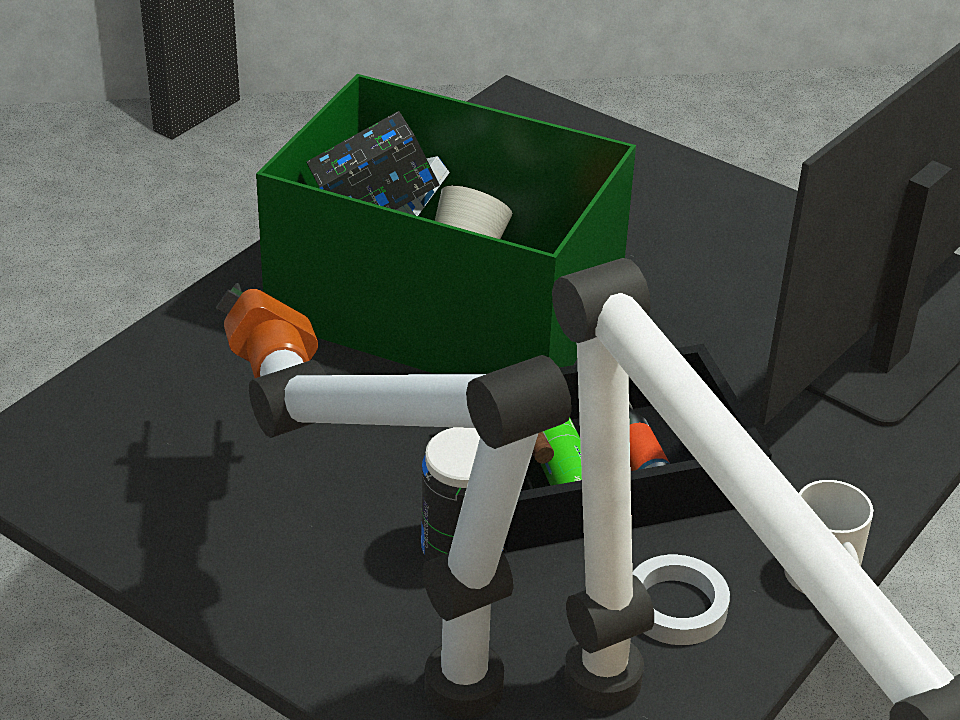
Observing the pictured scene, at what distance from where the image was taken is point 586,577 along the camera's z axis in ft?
5.499

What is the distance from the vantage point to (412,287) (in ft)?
6.795

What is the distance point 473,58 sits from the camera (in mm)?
4123

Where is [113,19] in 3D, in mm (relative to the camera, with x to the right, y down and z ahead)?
(-818, -760, 3936)

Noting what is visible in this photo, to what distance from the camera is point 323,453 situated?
6.632 feet

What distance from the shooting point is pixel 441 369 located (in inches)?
83.82

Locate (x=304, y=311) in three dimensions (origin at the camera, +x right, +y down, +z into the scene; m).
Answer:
(-0.216, -0.060, 2.169)

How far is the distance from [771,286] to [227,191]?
176.9 centimetres

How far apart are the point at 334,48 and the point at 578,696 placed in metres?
2.581

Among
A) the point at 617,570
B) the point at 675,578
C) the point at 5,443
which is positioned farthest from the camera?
the point at 5,443

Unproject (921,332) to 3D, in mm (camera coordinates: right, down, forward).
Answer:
(554, -35, 2214)

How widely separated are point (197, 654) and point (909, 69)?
2.982 metres

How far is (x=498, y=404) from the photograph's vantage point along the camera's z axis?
139.8 cm

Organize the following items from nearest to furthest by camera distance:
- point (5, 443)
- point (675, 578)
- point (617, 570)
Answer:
point (617, 570) < point (675, 578) < point (5, 443)

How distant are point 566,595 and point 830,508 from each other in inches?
11.78

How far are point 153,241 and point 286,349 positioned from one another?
1931mm

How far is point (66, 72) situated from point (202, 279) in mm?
1906

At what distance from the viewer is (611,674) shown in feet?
5.671

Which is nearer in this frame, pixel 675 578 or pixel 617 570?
pixel 617 570

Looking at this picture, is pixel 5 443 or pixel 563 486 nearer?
pixel 563 486

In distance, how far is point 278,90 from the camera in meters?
4.106

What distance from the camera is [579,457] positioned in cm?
194.7
